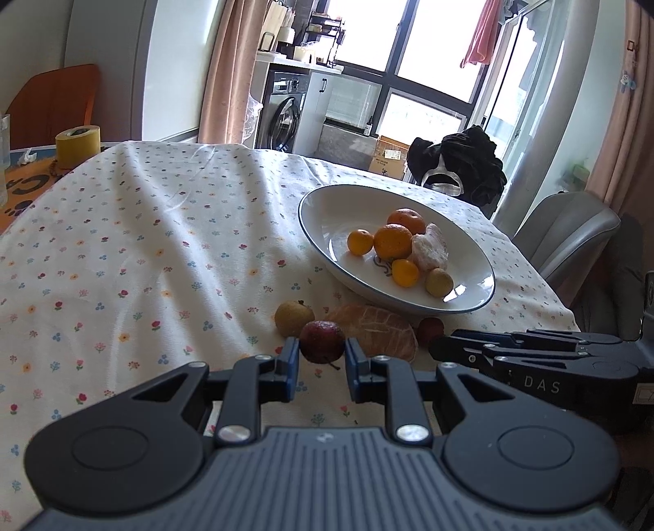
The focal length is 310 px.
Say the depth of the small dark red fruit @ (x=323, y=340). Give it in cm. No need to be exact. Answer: 14
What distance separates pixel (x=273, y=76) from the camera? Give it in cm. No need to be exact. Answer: 140
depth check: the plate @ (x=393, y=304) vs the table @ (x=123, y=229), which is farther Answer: table
